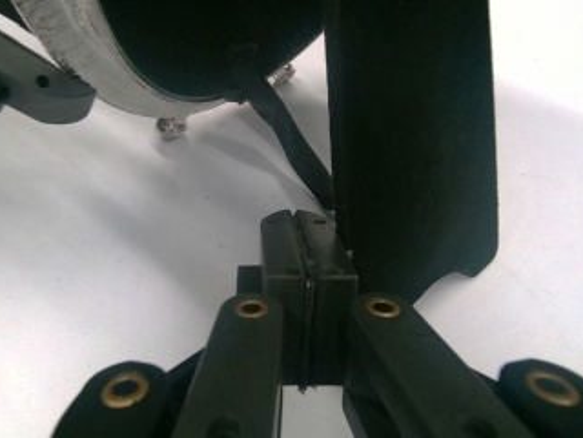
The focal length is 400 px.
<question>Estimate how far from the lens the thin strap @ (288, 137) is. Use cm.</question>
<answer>Around 14.0 cm.</answer>
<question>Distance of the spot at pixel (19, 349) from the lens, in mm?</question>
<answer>110 mm.</answer>
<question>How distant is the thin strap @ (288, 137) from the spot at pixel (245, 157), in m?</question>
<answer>0.025 m or so.</answer>
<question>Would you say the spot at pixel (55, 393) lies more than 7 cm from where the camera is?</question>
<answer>Yes.</answer>
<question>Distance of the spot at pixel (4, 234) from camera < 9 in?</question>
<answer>Yes.</answer>
